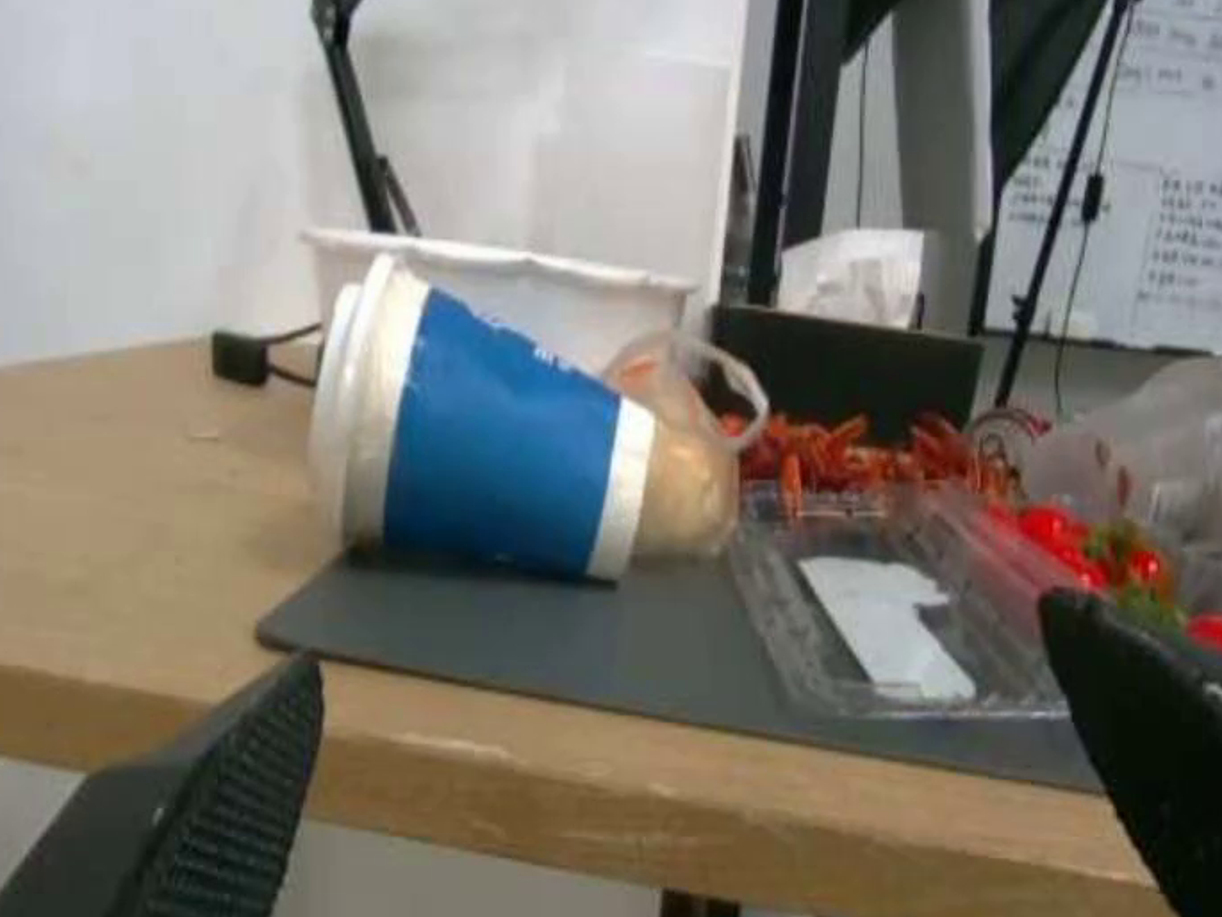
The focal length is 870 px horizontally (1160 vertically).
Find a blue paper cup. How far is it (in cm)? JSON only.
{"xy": [470, 446], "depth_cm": 31.6}
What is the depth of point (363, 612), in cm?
29.2
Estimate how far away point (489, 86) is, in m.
0.794
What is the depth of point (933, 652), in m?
0.309
